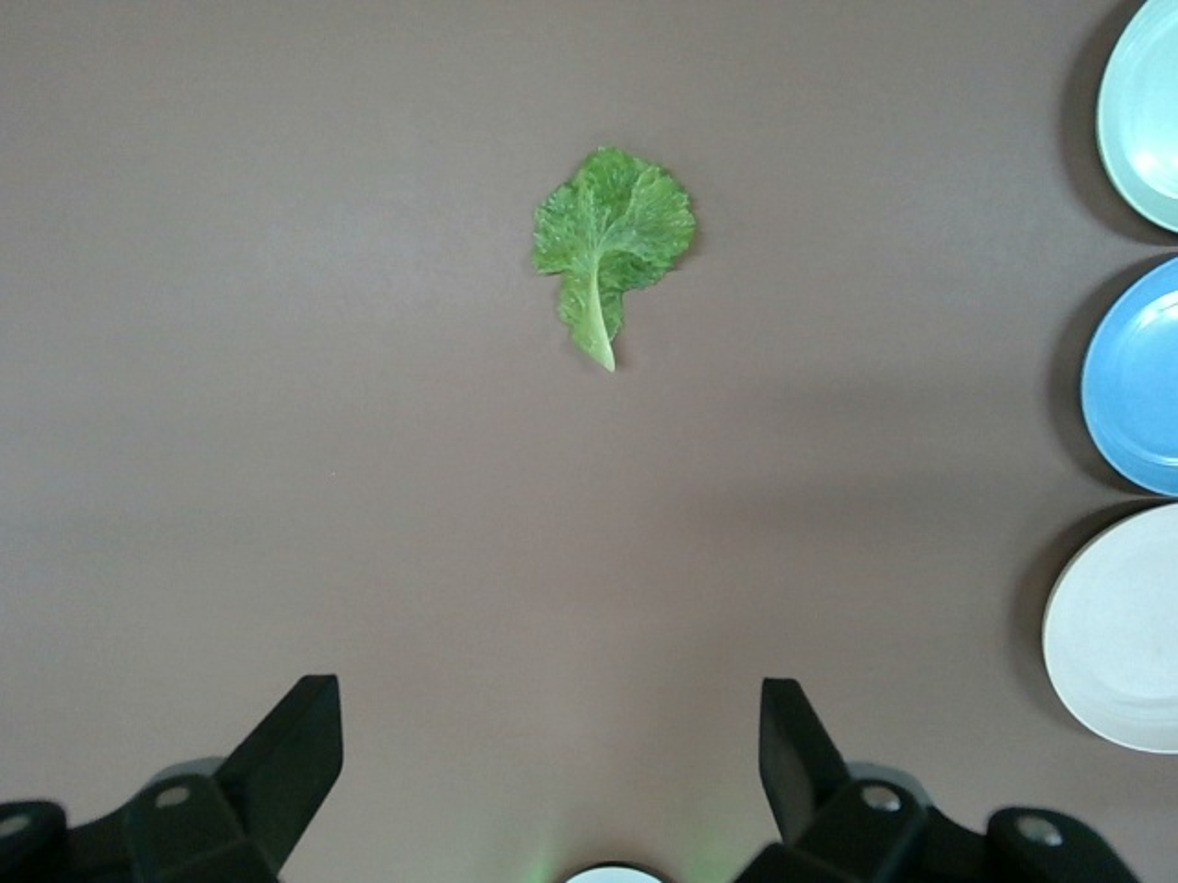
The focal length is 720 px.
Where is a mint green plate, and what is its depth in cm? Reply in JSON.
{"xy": [1138, 87], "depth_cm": 52.4}
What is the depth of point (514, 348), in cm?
60.5
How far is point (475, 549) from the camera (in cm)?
64.2
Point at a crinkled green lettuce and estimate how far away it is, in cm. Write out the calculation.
Pixel: (615, 225)
Edges: (559, 316), (651, 165)
Span in the image = sqrt((651 - 559)^2 + (316 - 165)^2) = 177 px
Physical span: about 13.8 cm
Depth = focal length * physical span / span in the image = 720 * 13.8 / 177 = 56.1 cm
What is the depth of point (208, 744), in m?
0.701
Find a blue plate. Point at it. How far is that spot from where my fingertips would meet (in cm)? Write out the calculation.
Where the fingertips would meet: pixel (550, 719), depth: about 16.4 cm
Blue plate: pixel (1131, 366), depth: about 56.6 cm
Ahead = object depth - fingertip depth = 56.6 - 16.4 = 40.2 cm
Right of the fingertips: about 43.9 cm
Down from the fingertips: about -12.8 cm
Total distance = sqrt(ahead^2 + right^2 + down^2) = sqrt(40.2^2 + 43.9^2 + (-12.8)^2) = 60.9 cm
